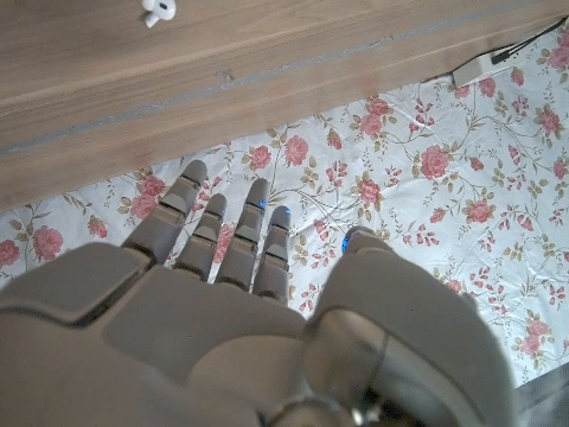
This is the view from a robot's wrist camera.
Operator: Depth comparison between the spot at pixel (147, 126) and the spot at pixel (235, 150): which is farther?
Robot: The spot at pixel (235, 150).
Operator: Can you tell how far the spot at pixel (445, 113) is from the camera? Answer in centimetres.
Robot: Roughly 76.6 cm.
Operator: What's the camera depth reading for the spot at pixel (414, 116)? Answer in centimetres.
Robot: Roughly 74.1 cm.
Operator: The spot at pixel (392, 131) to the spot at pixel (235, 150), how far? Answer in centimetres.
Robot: Roughly 40.9 cm.
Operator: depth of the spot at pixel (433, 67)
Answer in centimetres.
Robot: Roughly 66.3 cm.
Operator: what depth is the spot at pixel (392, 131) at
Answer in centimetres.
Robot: Roughly 72.3 cm.
